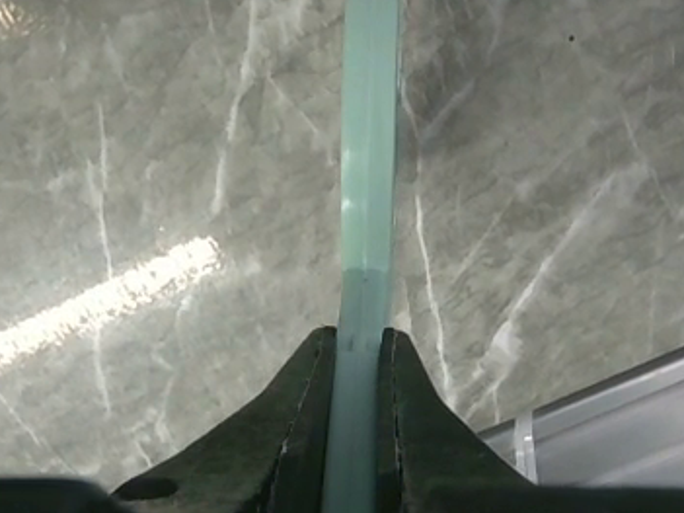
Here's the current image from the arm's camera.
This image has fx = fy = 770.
**Question:** Can you tell how far the point at 152,65 is from the camera? Answer in meters. Digits only.
**Answer:** 0.280

**Question:** camera to the point at 67,209 distance pls
Answer in meters. Digits only.
**Answer:** 0.299

**Question:** What's the as-the-crow-flies distance from the point at 41,272 to the point at 69,100? Answer in meters. Digits only.
**Answer:** 0.070

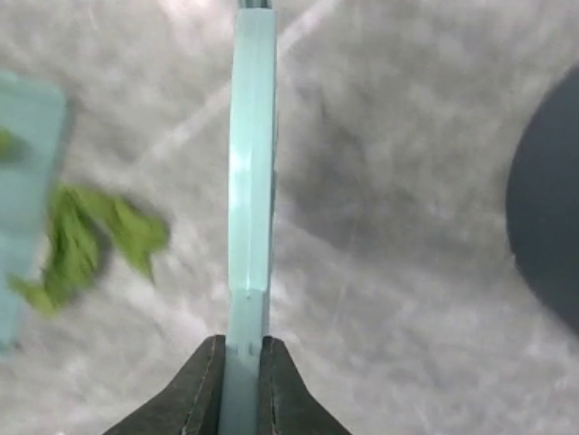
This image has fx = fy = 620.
**Question:** Can you tell how far the point at 410,115 is from the camera? Answer in meters. Digits only.
**Answer:** 0.303

**Question:** camera to the point at 219,174 distance pls
Answer in meters. Digits only.
**Answer:** 0.306

**Question:** What's the as-the-crow-flies distance from the point at 99,155 to the point at 420,338? Answer in meters. Digits only.
**Answer:** 0.189

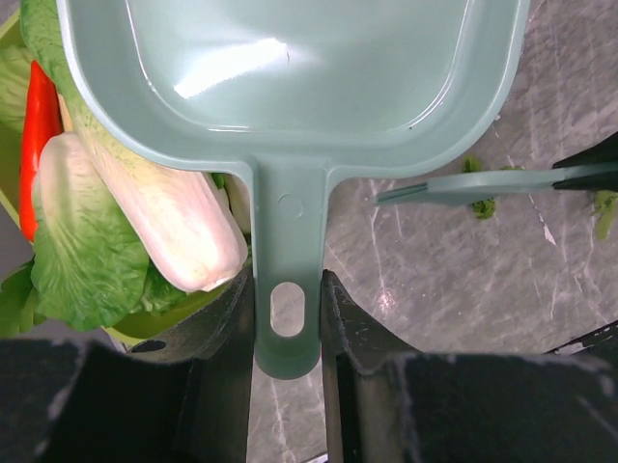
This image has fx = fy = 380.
**Question:** Can you tell how far the point at 485,87 is from the camera? Answer in meters. Digits only.
**Answer:** 0.121

**Question:** camera to the point at 549,208 distance pls
Answer in meters. Digits only.
**Answer:** 0.406

**Question:** What's the as-the-crow-flies distance from the point at 535,219 to the point at 303,32? Answer in meters. Digits only.
**Answer:** 0.377

